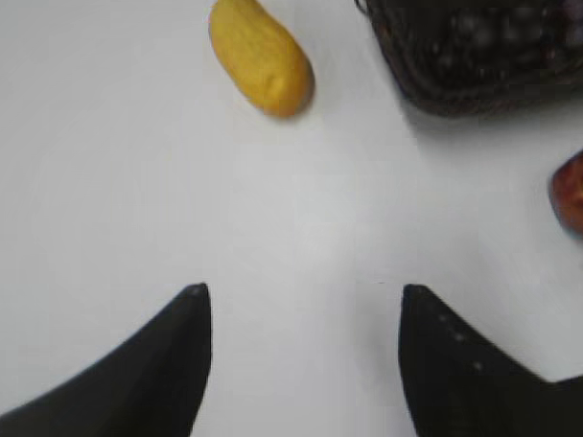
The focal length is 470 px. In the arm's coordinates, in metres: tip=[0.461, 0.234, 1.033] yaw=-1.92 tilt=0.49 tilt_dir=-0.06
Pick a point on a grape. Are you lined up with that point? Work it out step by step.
Grape: pixel (510, 26)
Going straight down, the gripper lands at: (347, 263)
Error right in the image ≈ 0.126 m
Error up in the image ≈ 0.184 m
Image right, in the arm's axes = (cos(yaw), sin(yaw)) = (cos(-1.92), sin(-1.92)) = (-0.342, -0.940)
Image up, in the arm's axes = (-sin(yaw), cos(yaw)) = (0.940, -0.342)
Move = error right · image right + error up · image up = 0.126 · (-0.342, -0.940) + 0.184 · (0.940, -0.342) = (0.130, -0.181) m
Goal = tip + move = (0.461, 0.234) + (0.130, -0.181) = (0.591, 0.053) m
Distance to move = √(0.130² + (-0.181)²) = 0.223 m
Lined up (within 0.02 m)? 0.223 ≥ 0.02, so no
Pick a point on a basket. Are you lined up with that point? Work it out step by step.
Basket: pixel (438, 96)
Going straight down, the gripper lands at: (347, 263)
Error right in the image ≈ 0.060 m
Error up in the image ≈ 0.109 m
Image right, in the arm's axes = (cos(yaw), sin(yaw)) = (cos(-1.92), sin(-1.92)) = (-0.342, -0.940)
Image up, in the arm's axes = (-sin(yaw), cos(yaw)) = (0.940, -0.342)
Move = error right · image right + error up · image up = 0.060 · (-0.342, -0.940) + 0.109 · (0.940, -0.342) = (0.082, -0.094) m
Goal = tip + move = (0.461, 0.234) + (0.082, -0.094) = (0.543, 0.140) m
Distance to move = √(0.082² + (-0.094)²) = 0.125 m
Lined up (within 0.02 m)? 0.125 ≥ 0.02, so no
